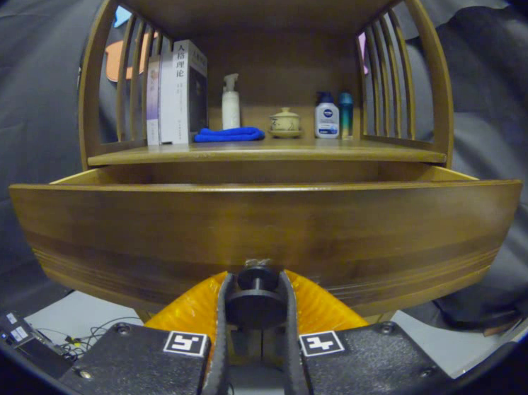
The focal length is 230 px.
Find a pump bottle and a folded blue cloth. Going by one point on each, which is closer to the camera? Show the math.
Pump bottle: pixel (230, 102), depth ≈ 53.6 cm
Folded blue cloth: pixel (228, 134), depth ≈ 45.6 cm
Comparison: 45.6 < 53.6
Closer: folded blue cloth
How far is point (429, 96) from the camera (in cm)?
70.7
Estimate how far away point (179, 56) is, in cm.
39.7
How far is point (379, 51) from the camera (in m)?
0.38
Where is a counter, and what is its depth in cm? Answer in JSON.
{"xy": [260, 152], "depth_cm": 26.2}
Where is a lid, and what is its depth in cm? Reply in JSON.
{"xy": [286, 113], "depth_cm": 52.3}
